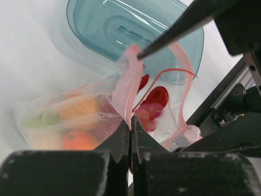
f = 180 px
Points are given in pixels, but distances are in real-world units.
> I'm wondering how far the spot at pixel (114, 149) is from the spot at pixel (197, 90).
~54.6 cm
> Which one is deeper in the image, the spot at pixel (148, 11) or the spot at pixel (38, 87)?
I think the spot at pixel (148, 11).
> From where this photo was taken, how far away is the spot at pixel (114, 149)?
Its depth is about 8.3 cm.
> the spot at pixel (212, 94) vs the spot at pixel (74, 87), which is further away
The spot at pixel (212, 94) is farther.
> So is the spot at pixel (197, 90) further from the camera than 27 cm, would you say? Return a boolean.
true
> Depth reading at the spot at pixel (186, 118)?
Roughly 54.0 cm from the viewpoint.
